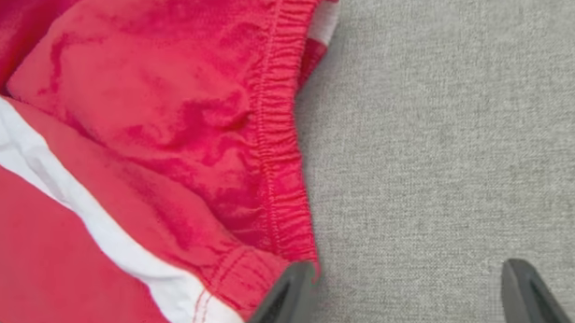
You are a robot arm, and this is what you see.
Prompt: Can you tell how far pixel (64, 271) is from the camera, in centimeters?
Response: 21.9 centimeters

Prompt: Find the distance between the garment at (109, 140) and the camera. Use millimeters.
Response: 226 millimeters

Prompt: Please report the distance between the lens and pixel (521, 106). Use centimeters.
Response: 16.1 centimeters

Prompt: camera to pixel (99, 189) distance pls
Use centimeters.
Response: 18.6 centimeters

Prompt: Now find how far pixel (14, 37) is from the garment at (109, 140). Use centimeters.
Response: 14.2 centimeters

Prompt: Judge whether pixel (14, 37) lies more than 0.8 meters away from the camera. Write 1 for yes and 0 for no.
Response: 0

